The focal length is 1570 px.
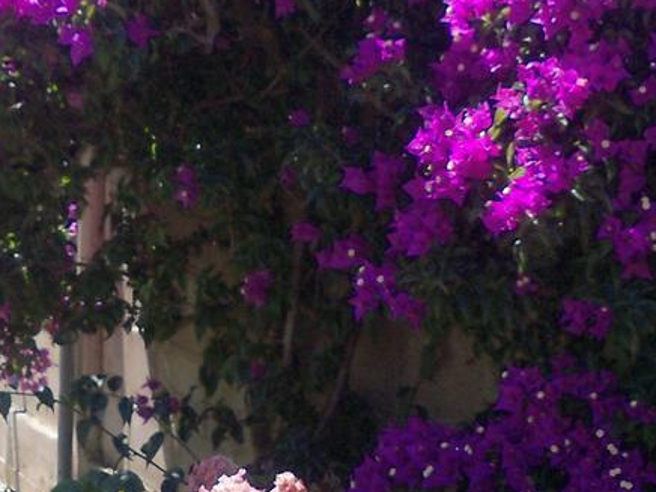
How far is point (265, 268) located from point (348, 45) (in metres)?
0.64

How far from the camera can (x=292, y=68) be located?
3.52 metres

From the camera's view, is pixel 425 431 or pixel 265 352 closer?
pixel 425 431

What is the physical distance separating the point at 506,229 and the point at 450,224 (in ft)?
0.93

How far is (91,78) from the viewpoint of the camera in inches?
137

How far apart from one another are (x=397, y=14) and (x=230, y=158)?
23.9 inches

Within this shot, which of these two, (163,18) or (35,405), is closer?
(163,18)

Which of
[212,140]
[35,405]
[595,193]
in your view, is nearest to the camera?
[595,193]

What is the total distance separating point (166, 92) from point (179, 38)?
376 mm

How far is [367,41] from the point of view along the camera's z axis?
3123 mm

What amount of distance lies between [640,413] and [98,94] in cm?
145

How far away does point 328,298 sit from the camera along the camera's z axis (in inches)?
152

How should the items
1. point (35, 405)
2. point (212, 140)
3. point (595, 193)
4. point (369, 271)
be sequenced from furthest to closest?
point (35, 405) → point (212, 140) → point (369, 271) → point (595, 193)

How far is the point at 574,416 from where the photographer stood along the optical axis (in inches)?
114

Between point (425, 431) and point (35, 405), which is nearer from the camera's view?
point (425, 431)

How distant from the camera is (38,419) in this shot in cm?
685

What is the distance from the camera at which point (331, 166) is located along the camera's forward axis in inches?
127

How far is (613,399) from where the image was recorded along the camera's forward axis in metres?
2.81

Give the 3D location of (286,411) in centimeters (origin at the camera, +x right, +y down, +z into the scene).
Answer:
(-10, 41, 390)

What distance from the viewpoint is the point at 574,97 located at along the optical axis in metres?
2.60

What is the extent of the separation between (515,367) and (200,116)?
116 centimetres

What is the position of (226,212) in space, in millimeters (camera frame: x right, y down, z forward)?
(-247, -81, 3799)

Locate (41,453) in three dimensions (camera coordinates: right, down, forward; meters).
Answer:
(-1.23, 0.89, 6.76)
